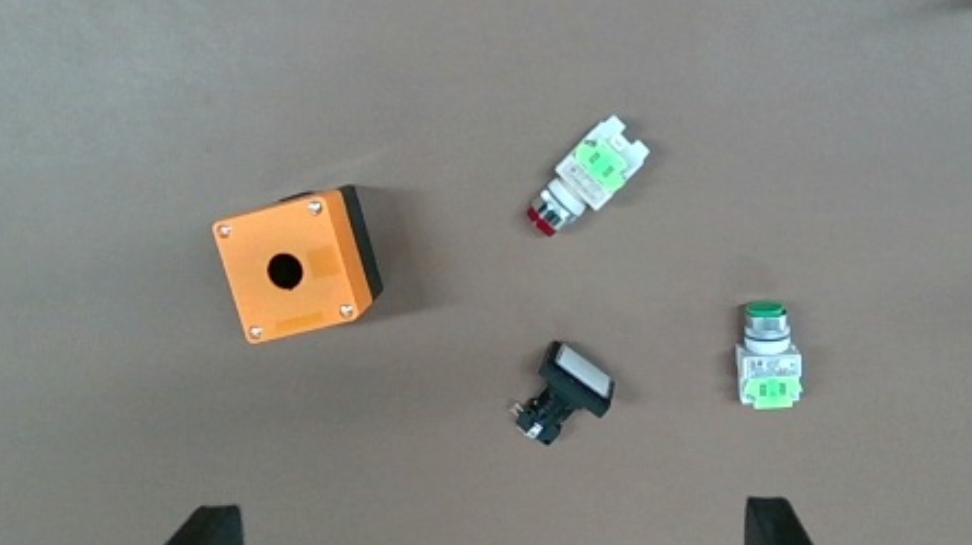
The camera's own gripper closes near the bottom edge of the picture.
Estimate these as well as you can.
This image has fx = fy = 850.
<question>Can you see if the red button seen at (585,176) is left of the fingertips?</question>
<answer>No</answer>
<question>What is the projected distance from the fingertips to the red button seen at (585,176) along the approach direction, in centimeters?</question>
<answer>Counting only the direction the gripper points, the red button seen at (585,176) is ahead of the jaw tips by 36.0 cm.</answer>
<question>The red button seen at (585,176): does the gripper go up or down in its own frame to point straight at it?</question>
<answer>To aim directly at the red button seen at (585,176), the end effector must shift, in its own frame, up.</answer>
